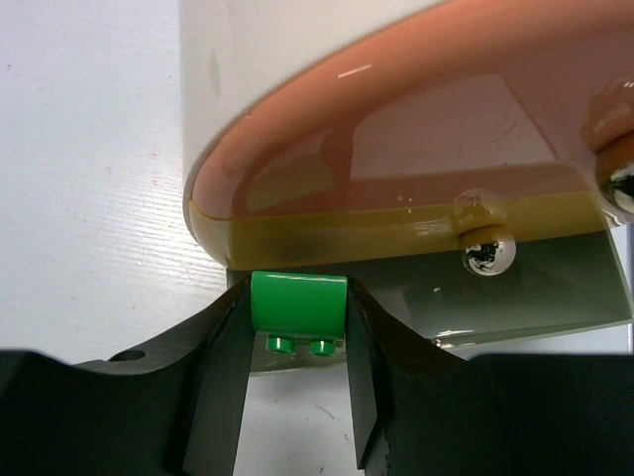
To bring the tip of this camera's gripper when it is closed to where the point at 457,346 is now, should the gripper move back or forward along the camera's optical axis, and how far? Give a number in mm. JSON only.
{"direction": "forward", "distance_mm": 52}

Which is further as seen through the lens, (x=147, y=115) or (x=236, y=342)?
(x=147, y=115)

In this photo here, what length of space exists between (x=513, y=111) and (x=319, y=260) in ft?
0.378

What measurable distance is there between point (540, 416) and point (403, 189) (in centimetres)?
8.4

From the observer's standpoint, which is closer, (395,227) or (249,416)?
(395,227)

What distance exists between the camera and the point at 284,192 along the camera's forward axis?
10.0 cm

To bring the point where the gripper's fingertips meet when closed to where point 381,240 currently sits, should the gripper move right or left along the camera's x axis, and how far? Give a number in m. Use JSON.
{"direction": "right", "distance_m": 0.033}

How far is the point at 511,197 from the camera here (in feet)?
0.420

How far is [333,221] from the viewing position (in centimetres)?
12.8

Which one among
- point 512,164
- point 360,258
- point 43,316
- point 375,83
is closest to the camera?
point 375,83

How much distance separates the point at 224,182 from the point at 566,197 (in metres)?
0.119

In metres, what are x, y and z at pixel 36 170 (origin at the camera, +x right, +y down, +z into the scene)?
(-0.203, -0.053, 0.277)

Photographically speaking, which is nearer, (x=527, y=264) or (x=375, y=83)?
(x=375, y=83)

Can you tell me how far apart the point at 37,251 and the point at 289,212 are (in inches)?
9.47

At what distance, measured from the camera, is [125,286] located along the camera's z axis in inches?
10.55

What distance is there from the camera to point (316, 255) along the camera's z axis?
0.561ft

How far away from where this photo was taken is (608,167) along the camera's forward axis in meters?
0.093

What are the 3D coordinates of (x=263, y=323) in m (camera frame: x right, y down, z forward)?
(-0.019, 0.027, 0.133)

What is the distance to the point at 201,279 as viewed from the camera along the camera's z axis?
27.6cm

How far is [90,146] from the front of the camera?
0.938ft

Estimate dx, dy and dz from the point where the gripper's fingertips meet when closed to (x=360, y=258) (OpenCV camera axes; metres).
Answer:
(0.027, -0.010, 0.039)

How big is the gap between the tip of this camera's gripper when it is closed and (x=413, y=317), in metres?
0.081

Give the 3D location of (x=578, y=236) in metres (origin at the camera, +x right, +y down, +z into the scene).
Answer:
(0.147, -0.004, 0.217)

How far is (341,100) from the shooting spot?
0.067 metres

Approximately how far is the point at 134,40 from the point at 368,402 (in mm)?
340

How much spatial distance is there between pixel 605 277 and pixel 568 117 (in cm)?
17.6

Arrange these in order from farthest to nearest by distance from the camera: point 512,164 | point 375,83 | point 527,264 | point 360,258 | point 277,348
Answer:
point 527,264 > point 360,258 > point 277,348 > point 512,164 > point 375,83
